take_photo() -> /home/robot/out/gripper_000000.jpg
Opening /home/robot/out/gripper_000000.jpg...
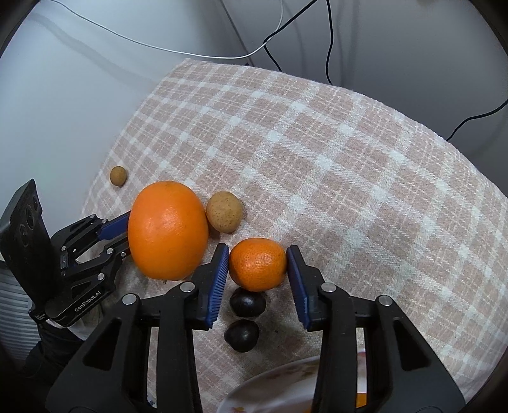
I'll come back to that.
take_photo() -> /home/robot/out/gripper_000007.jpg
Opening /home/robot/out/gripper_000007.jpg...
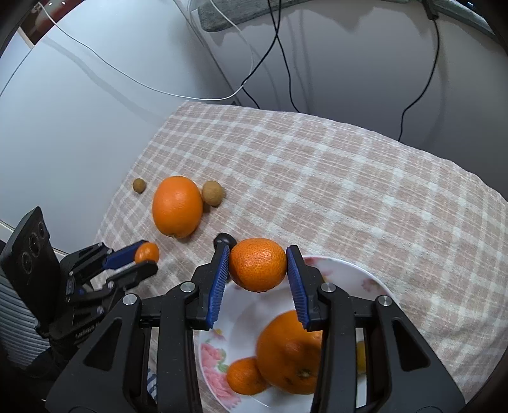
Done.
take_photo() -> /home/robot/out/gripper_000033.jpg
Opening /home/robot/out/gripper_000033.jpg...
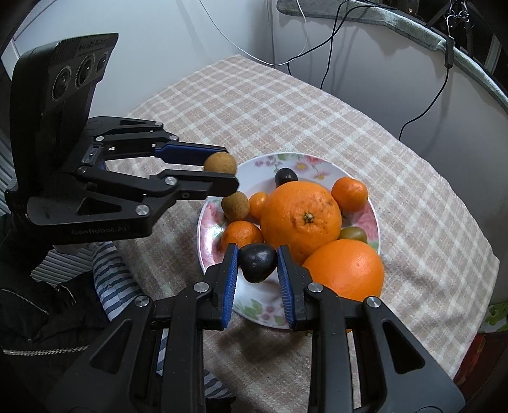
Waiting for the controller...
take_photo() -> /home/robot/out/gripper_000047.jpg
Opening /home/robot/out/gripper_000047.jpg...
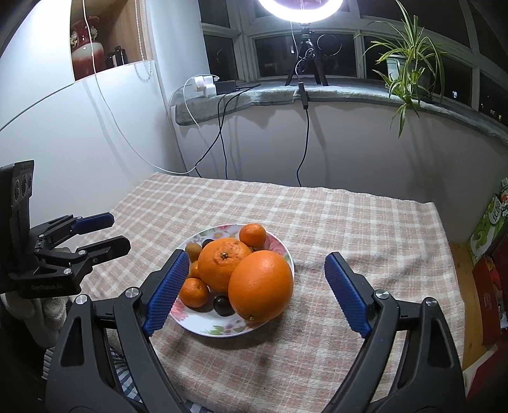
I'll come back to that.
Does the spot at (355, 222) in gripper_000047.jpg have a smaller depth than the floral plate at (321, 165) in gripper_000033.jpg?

no

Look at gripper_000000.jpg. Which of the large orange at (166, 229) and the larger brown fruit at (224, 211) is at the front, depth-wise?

the large orange

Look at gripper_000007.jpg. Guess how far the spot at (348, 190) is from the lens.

19.1 cm

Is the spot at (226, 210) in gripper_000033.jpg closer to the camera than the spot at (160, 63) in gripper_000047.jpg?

yes

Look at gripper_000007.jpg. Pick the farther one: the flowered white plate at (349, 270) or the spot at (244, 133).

the spot at (244, 133)

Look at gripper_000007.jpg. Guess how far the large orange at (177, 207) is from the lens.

20.3 cm

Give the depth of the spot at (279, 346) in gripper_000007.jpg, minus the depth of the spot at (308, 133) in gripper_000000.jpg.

-5.3 cm

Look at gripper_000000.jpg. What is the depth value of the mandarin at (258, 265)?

10.9 cm

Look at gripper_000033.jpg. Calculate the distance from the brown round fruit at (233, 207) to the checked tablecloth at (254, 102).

22.5 cm

